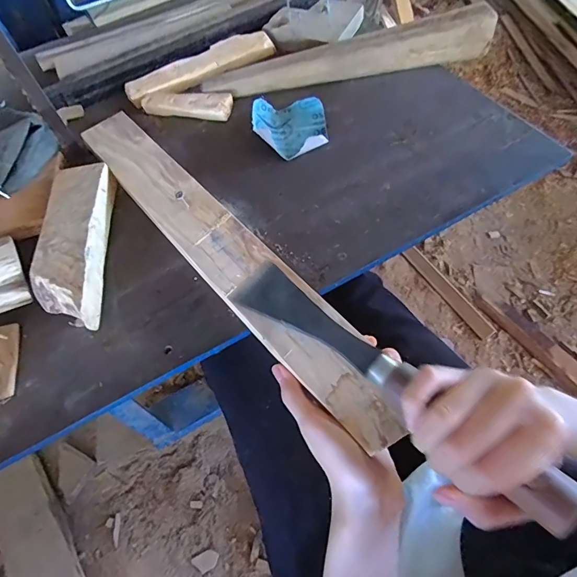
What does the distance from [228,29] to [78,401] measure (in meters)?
0.536

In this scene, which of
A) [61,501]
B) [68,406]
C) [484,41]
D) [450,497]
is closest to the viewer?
[450,497]

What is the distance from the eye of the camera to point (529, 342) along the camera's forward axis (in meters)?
1.101

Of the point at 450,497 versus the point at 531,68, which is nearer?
the point at 450,497

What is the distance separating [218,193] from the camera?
0.451 metres

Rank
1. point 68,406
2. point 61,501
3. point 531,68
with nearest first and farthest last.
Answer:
1. point 68,406
2. point 61,501
3. point 531,68

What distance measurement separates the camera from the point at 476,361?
43.44 inches

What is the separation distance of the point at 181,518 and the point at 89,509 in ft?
0.747

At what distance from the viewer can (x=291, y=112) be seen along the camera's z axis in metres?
0.507

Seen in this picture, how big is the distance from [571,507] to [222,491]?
90.3 centimetres

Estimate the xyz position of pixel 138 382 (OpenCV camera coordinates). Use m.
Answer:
(-0.124, 0.077, 0.342)

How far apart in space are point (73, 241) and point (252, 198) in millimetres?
178

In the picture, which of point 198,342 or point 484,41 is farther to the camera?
point 484,41

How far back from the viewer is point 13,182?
44.9cm

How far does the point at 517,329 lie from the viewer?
44.18 inches

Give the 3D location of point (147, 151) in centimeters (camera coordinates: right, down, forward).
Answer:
(-15.6, -15.2, 45.9)

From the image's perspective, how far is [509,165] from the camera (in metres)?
0.428

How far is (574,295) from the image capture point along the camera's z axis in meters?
1.184

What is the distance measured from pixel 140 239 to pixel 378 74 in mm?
361

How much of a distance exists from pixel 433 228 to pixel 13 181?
17.52 inches

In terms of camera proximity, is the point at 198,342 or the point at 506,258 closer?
the point at 198,342

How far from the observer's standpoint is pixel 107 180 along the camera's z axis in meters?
0.442

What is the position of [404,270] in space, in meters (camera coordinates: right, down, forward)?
(0.355, -0.055, 1.266)
